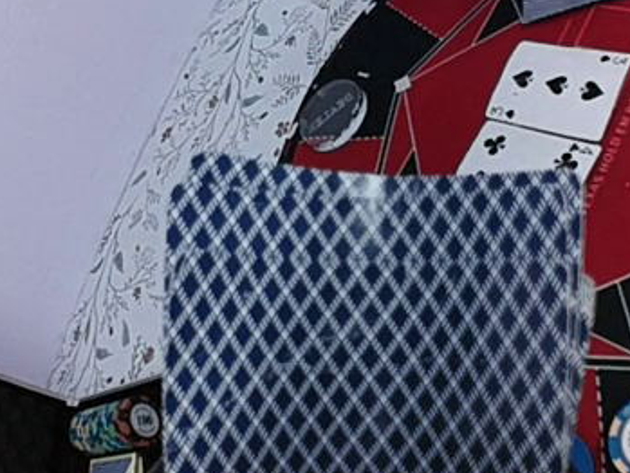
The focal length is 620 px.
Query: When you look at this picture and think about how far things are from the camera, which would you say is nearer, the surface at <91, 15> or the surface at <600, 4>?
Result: the surface at <600, 4>
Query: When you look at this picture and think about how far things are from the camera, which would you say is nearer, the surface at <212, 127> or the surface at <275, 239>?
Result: the surface at <275, 239>
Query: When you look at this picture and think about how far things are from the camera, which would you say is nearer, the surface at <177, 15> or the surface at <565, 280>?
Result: the surface at <565, 280>
